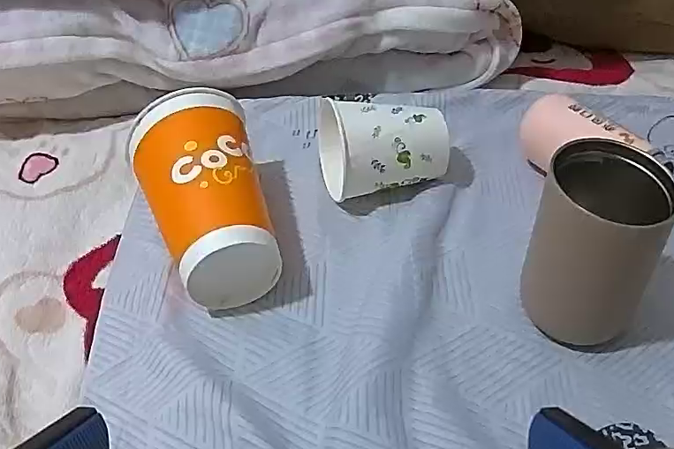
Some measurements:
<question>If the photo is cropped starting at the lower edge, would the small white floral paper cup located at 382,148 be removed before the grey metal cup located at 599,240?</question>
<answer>no</answer>
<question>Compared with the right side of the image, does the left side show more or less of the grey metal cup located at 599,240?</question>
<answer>less</answer>
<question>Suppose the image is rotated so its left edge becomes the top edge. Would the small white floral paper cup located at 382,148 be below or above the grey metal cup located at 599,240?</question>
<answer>above</answer>
